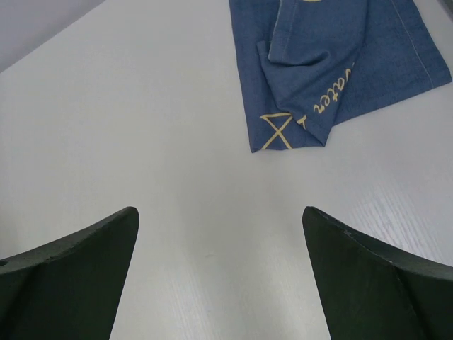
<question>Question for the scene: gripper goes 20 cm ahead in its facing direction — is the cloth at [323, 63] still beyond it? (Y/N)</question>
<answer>Y.</answer>
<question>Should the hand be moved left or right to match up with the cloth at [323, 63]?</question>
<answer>The cloth at [323, 63]? right.</answer>
